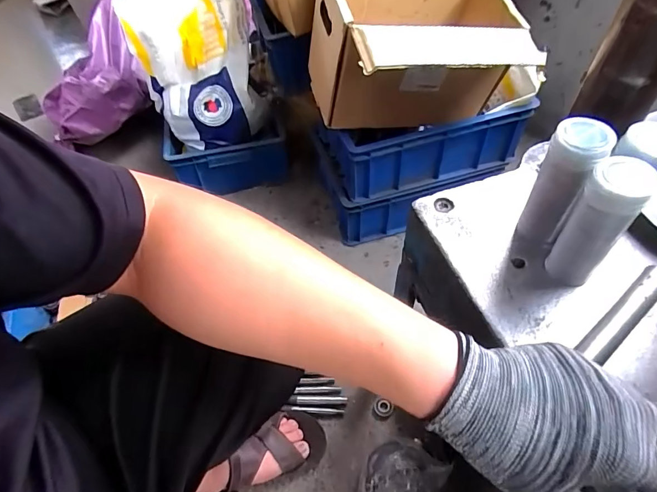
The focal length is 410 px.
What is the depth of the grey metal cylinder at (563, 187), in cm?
38.1
